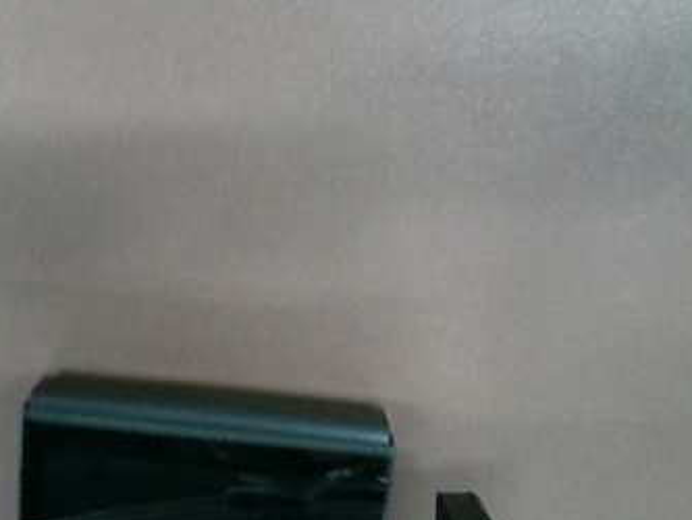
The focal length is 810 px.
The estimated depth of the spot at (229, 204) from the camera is 15.9 cm.
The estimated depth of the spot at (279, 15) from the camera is 15.2 cm.
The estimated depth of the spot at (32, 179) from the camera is 15.5 cm.
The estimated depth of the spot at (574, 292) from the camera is 16.7 cm.
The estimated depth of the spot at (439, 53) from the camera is 15.6 cm.
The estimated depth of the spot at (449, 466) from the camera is 17.3 cm.
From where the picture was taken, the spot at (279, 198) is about 15.9 cm away.
